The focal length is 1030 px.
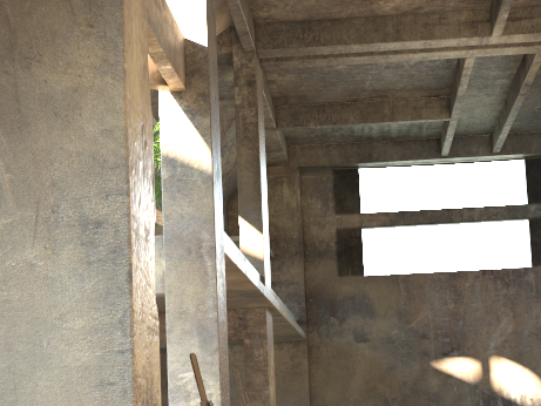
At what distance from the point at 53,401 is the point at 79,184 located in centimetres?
109

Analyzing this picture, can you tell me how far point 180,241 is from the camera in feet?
40.1

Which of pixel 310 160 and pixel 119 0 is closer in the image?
pixel 119 0

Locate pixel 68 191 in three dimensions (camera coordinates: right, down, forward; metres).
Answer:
(-1.01, -0.05, 5.30)

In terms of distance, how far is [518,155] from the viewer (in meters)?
28.8

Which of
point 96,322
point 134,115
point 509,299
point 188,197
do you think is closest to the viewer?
point 96,322

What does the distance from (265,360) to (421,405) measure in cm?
1009

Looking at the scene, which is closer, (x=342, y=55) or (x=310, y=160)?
(x=342, y=55)

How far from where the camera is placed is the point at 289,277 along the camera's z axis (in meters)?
28.6

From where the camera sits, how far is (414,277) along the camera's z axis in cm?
2860

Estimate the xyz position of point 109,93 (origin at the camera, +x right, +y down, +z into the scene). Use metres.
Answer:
(-0.81, -0.55, 5.38)

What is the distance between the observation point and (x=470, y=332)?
92.3 feet

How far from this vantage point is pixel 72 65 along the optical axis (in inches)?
214

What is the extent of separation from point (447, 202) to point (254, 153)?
39.2 m

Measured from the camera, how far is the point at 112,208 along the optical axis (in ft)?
17.2

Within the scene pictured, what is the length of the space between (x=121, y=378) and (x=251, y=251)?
14481mm

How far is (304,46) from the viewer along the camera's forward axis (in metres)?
20.3

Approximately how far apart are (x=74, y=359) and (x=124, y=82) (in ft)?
4.67

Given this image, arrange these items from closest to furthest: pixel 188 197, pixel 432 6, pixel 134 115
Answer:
pixel 134 115 < pixel 188 197 < pixel 432 6

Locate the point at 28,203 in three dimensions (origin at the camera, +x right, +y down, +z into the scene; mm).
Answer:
(-1214, 10, 5304)

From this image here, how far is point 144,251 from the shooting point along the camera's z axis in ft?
18.1

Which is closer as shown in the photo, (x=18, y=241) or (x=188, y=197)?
(x=18, y=241)

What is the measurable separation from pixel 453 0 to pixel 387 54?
181cm
